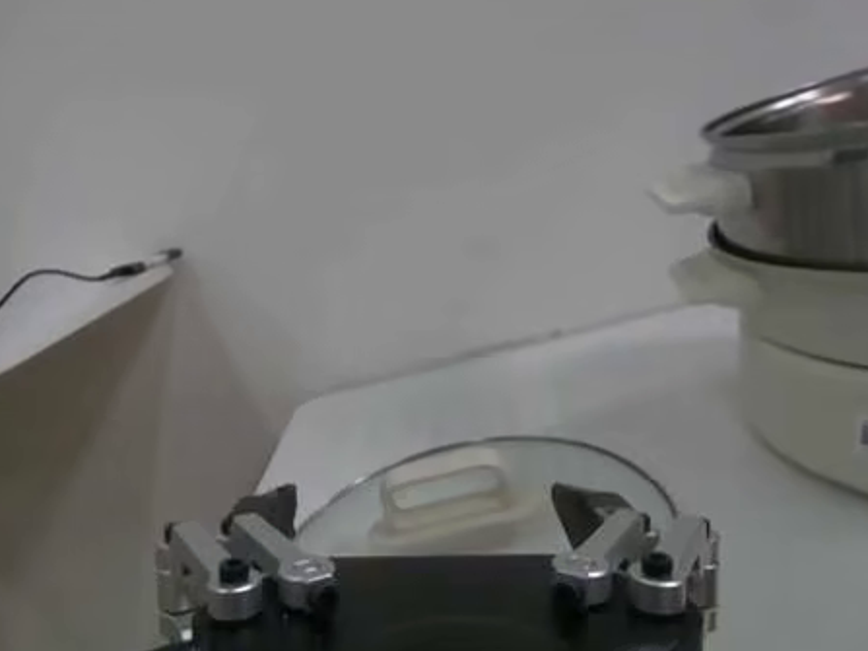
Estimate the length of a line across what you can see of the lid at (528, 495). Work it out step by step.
True span ≈ 26.0 cm
Edges: (334, 498), (666, 493)
Apparent span = √((666 − 334)² + (498 − 493)²) = 332 px
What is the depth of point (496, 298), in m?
0.747
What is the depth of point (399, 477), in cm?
44.3
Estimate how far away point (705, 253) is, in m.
0.437
